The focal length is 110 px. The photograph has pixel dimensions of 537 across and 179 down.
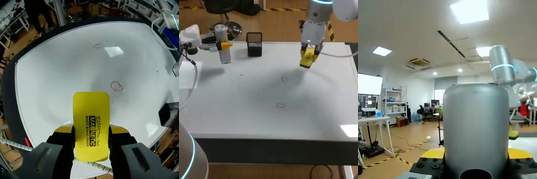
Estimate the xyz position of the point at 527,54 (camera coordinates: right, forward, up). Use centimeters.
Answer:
(249.3, 272.0, 127.4)

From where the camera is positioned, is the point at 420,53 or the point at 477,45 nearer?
the point at 477,45

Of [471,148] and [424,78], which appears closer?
[471,148]

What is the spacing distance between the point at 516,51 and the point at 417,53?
3.185 meters

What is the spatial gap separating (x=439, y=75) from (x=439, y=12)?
165.06 inches

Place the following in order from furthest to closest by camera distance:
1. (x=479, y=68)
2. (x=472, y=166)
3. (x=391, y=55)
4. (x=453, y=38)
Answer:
1. (x=479, y=68)
2. (x=391, y=55)
3. (x=453, y=38)
4. (x=472, y=166)

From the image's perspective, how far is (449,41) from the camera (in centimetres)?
277.7

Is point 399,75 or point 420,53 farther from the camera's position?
point 399,75

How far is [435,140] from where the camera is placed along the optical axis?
264.5cm

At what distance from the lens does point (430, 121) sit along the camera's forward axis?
17.359 ft

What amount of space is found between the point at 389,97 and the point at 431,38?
3.072 meters

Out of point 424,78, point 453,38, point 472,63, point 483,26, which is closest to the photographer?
point 483,26

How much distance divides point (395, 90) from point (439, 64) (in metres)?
2.237

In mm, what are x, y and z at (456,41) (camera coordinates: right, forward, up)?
(181, 2770, 1315)

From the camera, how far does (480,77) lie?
5.112m

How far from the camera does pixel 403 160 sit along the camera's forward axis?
150.6 cm

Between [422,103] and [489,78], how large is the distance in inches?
145.06

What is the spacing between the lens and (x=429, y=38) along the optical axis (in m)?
2.639

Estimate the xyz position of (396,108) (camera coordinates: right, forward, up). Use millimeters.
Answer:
(-2268, 4295, -744)

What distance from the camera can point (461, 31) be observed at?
90.28 inches

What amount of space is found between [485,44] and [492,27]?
818mm

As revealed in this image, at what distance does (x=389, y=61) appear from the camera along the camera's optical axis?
3971 mm

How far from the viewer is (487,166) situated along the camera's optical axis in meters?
0.059
